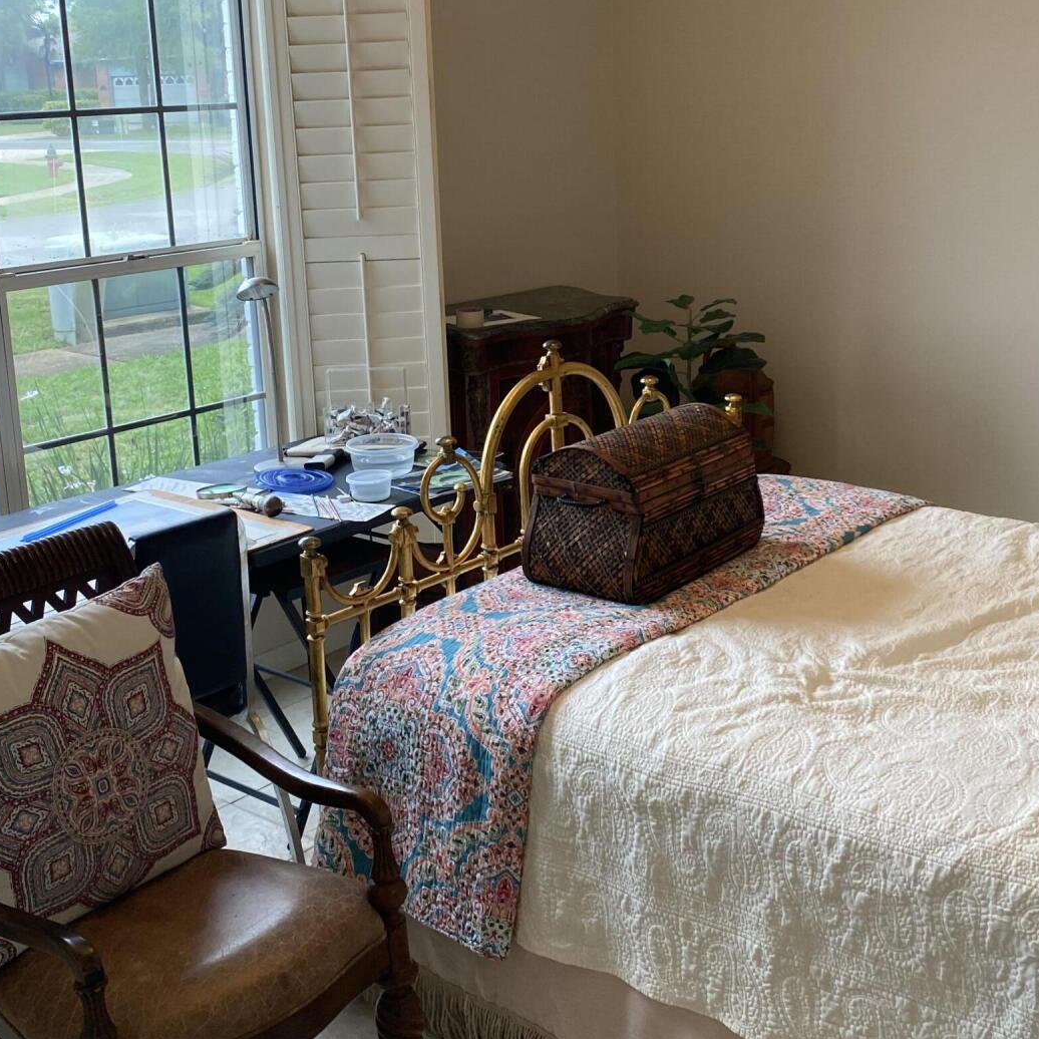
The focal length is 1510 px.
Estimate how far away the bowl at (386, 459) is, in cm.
332.0
